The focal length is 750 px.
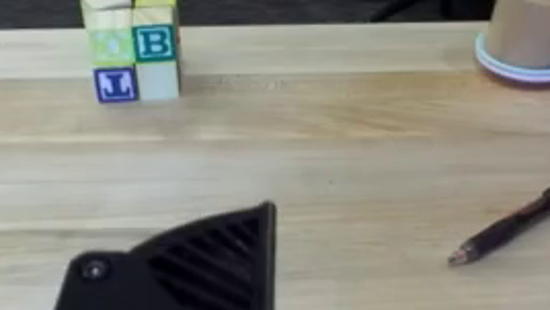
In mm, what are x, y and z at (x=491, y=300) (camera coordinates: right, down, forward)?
(114, 77, 393)

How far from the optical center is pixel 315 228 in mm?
442

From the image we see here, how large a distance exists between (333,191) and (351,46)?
7.78 inches

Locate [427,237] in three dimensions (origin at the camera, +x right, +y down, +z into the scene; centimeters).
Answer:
(8.9, 4.8, 43.4)

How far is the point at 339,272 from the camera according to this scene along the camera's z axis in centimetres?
41.3

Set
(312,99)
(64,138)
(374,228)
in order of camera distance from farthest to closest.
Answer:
(312,99) > (64,138) > (374,228)

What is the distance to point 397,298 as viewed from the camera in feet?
1.297

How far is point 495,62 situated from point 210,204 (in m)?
0.257

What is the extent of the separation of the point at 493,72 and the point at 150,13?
262 mm

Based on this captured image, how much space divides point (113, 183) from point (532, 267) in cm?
25.9

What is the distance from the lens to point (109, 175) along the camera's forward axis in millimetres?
487

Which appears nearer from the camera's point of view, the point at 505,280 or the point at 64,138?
the point at 505,280

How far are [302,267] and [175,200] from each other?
0.324 ft

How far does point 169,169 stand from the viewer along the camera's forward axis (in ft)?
1.614

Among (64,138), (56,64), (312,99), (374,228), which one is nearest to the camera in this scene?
(374,228)

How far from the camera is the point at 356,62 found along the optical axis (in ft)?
1.984

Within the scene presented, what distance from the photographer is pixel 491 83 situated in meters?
0.574

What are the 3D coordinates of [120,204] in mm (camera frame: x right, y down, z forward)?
(-96, 31, 463)

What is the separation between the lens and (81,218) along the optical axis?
453mm

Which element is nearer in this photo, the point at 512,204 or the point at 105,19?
the point at 512,204

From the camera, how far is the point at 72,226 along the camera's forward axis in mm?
447

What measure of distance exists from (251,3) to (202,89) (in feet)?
7.483
